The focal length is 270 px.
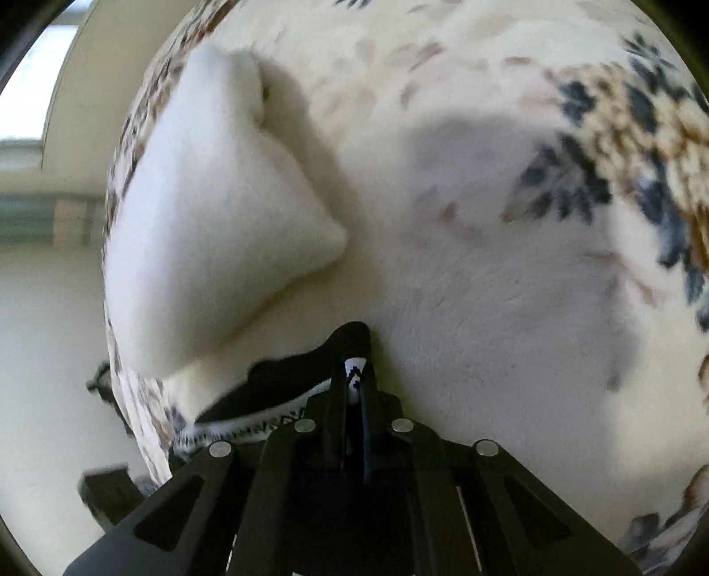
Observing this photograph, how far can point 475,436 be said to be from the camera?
0.096 meters

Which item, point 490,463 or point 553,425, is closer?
point 490,463

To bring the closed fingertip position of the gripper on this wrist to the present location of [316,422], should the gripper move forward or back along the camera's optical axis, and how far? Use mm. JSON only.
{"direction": "back", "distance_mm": 51}

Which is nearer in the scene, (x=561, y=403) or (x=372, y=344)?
(x=561, y=403)

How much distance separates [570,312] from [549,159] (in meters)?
0.061

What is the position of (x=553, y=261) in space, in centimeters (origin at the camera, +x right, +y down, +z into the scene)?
(7.6, -1.4, 8.1)

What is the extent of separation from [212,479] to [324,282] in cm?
10.1

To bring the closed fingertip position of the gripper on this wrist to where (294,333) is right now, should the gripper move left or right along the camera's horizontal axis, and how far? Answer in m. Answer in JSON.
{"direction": "left", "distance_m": 0.031}

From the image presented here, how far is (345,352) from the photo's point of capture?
4.56 inches

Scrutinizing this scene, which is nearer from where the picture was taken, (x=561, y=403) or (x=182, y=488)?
(x=182, y=488)

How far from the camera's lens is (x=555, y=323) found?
8.1 centimetres

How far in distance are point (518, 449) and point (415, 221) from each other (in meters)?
0.108

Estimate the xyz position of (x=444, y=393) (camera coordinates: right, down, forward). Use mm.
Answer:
(39, 39, 104)

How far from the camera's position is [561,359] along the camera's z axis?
0.080 metres

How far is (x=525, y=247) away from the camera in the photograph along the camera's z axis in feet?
0.285

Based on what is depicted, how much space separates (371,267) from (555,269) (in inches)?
3.09

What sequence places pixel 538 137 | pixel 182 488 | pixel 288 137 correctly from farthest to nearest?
pixel 288 137 > pixel 538 137 > pixel 182 488

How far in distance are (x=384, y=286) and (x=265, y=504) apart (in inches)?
3.71

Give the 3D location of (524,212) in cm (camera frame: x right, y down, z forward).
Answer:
(6.7, -3.3, 8.6)

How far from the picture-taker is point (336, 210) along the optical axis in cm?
13.1

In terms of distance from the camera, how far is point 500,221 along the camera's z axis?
92mm

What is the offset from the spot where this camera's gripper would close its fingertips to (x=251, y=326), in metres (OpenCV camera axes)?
(-0.064, -0.019, 0.035)

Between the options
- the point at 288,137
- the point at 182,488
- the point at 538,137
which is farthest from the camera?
the point at 288,137

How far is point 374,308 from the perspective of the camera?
4.75 inches

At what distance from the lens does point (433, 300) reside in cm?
10.7

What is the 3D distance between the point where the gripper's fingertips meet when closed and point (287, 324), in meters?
0.046

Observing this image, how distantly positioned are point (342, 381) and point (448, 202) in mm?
85
